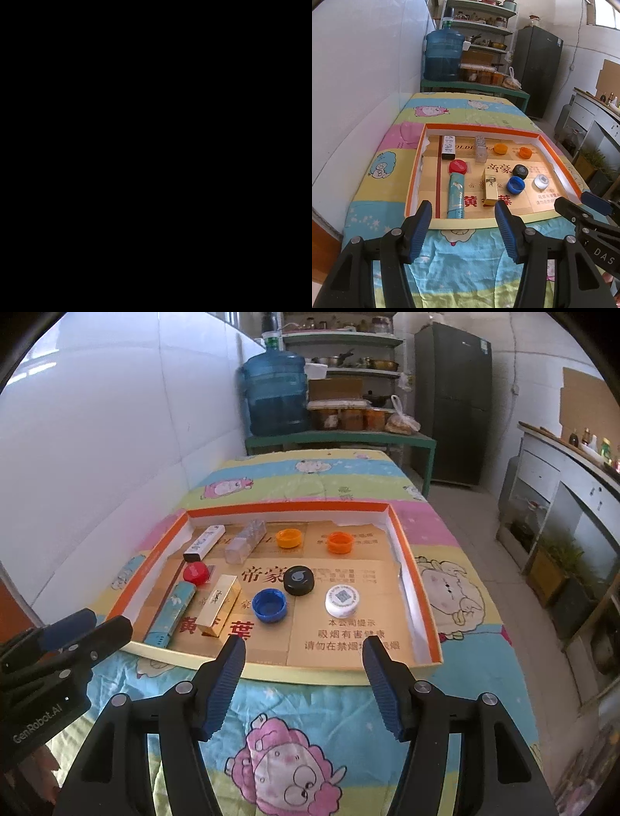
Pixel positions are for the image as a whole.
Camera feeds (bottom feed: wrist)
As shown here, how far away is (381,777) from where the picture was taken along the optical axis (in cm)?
11.0

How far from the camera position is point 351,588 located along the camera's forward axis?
0.212 meters

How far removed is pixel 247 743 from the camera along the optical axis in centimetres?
13.3

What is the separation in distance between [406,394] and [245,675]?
2.166 meters

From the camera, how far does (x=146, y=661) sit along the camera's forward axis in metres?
0.175

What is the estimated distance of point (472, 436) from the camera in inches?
53.63

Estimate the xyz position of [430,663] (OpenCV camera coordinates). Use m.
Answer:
(0.084, 0.057, 0.137)

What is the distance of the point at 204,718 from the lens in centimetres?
6.4

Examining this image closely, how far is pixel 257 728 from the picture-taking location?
0.142 meters

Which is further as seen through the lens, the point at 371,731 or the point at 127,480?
the point at 127,480

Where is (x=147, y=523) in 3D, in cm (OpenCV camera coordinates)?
(-29.4, -10.0, 36.7)

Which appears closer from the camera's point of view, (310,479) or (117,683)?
(117,683)

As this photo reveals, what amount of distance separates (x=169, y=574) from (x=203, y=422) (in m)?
0.519

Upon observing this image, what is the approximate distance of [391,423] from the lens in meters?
0.822

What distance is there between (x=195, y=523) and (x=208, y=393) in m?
0.513

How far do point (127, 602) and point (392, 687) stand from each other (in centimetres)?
26.3

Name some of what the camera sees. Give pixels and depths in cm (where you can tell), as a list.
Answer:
- cartoon-print cloth [287, 754]: 12.7 cm
- gold box [218, 603]: 20.2 cm
- counter [562, 475]
- orange-rimmed cardboard tray [427, 618]: 17.0 cm

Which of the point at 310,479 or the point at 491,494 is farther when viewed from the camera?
the point at 491,494
